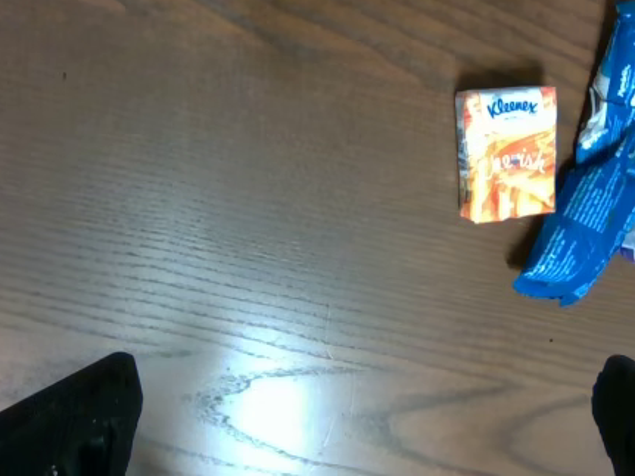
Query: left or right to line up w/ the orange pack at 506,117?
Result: right
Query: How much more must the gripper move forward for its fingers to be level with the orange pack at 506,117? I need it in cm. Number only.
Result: 18.5
